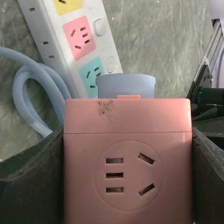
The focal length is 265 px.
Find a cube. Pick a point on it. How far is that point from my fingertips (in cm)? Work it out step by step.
Where the fingertips would meet: pixel (132, 130), depth ≈ 14.9 cm
Cube: pixel (127, 177), depth ≈ 11.5 cm
Forward = object depth - fingertip depth = 11.5 - 14.9 = -3.4 cm
Right of the fingertips ≈ -0.1 cm
Down from the fingertips ≈ 1.6 cm
Distance = sqrt(forward^2 + right^2 + down^2) = sqrt((-3.4)^2 + (-0.1)^2 + 1.6^2) = 3.8 cm
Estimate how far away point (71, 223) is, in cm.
11.2
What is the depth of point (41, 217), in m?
0.094
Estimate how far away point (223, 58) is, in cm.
81.2
